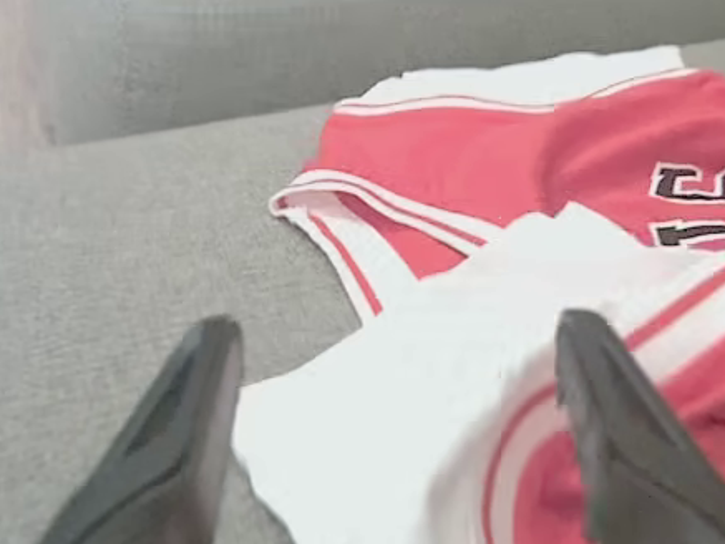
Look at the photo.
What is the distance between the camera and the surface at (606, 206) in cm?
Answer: Around 27.3 cm
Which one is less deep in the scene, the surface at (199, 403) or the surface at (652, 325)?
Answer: The surface at (199, 403)
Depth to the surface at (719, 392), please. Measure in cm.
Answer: Around 17.8 cm
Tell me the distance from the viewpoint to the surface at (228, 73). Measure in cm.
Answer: Around 48.8 cm
